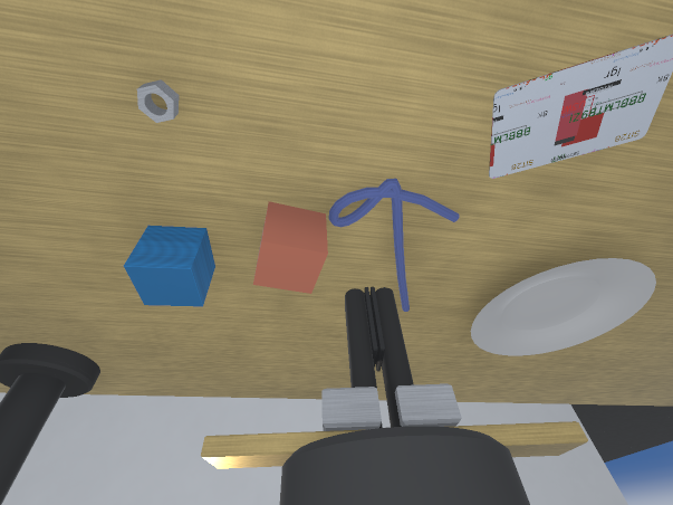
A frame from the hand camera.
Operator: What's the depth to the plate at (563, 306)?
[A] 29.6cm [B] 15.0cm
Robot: [A]
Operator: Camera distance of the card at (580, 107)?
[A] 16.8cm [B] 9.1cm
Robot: [A]
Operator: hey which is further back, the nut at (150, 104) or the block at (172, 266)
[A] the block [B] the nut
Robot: [A]
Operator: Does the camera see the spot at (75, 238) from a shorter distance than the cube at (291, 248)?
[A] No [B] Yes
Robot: [A]
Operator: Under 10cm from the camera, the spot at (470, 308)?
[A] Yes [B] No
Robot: [B]
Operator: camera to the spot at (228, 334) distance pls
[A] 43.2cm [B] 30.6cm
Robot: [B]
